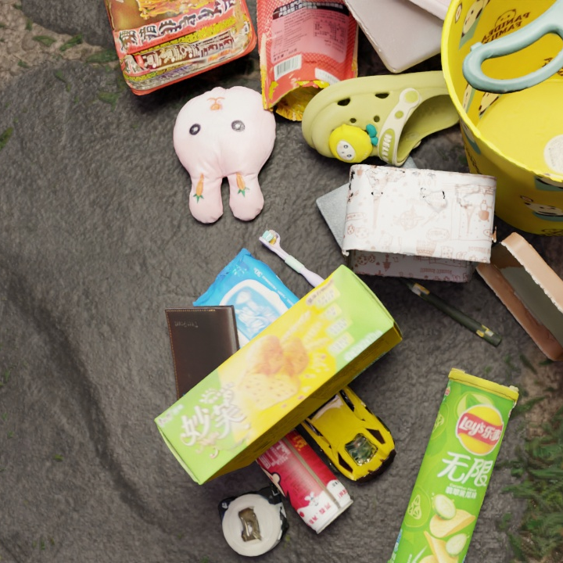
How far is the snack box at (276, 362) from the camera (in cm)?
65.3
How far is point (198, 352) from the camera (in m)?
0.77
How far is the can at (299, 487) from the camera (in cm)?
75.1
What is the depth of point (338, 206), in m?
0.79
